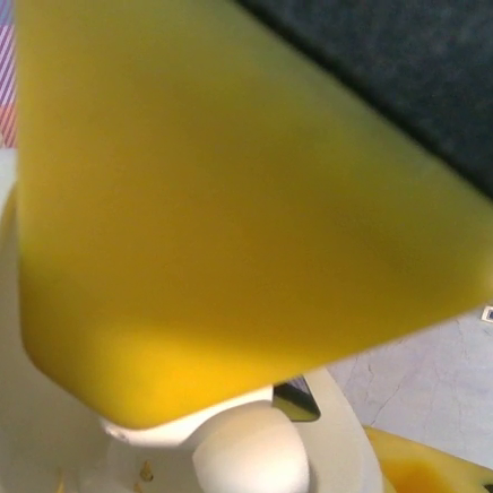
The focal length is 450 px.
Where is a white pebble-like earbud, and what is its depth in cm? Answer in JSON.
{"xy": [250, 455], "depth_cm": 5.4}
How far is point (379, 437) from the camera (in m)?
0.071
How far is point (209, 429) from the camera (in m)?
0.060
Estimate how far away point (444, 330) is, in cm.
40.0
